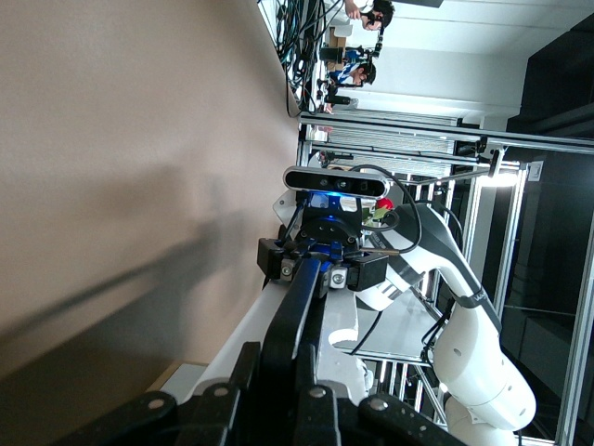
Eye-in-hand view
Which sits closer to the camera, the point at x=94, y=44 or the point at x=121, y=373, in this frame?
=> point at x=94, y=44
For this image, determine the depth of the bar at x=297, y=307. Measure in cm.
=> 17.0
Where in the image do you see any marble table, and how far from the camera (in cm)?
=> not found
